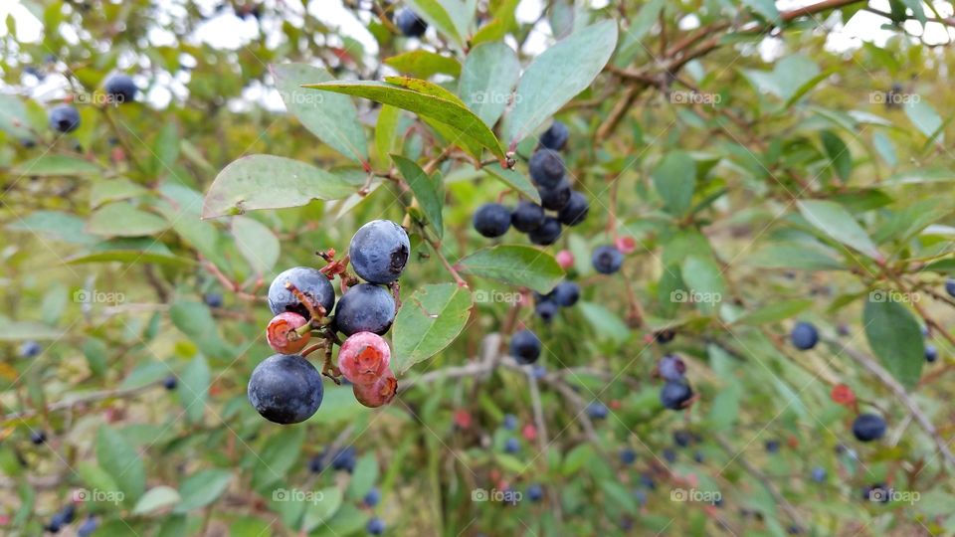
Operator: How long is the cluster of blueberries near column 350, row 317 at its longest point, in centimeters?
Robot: 3.7 cm
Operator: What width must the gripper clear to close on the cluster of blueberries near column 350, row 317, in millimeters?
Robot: 25 mm
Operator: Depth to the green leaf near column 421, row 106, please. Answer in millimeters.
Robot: 96 mm
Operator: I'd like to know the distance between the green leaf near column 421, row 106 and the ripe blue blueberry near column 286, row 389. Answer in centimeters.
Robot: 5.0 cm
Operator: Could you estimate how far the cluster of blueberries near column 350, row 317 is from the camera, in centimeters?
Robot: 9.7 cm
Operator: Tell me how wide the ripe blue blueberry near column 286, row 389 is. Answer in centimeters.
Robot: 1.2 cm
